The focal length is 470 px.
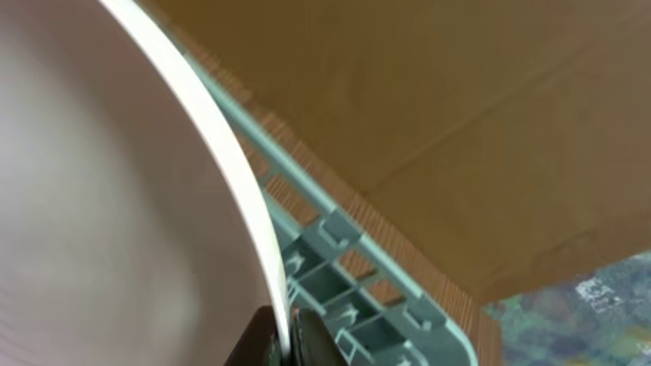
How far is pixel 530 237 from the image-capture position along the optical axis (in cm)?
52.8

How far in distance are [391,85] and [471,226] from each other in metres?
0.190

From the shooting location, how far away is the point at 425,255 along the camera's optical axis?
1.927 feet

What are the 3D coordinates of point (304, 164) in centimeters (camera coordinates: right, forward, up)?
(-2.4, 52.9, 2.1)

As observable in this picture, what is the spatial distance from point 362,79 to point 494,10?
13.7 cm

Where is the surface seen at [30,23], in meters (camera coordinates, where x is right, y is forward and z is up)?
(-0.072, 0.106, 0.039)

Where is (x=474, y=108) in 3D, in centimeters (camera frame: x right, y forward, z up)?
(14.3, 46.2, 7.2)

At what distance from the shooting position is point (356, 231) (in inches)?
14.29

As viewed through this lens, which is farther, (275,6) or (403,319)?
(275,6)

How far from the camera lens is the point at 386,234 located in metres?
0.561

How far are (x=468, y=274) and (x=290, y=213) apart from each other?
1.002 ft

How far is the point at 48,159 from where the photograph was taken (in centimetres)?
12.4

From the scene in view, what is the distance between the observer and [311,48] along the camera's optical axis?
47.5 centimetres

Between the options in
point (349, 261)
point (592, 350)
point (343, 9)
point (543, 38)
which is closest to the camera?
point (349, 261)

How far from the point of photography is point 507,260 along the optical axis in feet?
1.823

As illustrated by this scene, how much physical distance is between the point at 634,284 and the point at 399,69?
34.6 cm

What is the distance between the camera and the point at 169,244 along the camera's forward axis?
0.410 ft

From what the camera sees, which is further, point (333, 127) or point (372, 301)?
point (333, 127)

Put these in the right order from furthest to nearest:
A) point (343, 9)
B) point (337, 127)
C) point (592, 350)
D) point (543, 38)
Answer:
point (592, 350) → point (337, 127) → point (343, 9) → point (543, 38)

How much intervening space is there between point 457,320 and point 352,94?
29.2 cm

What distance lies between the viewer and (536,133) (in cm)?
45.8

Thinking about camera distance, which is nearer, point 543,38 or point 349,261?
point 349,261

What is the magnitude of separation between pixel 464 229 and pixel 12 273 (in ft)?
1.589
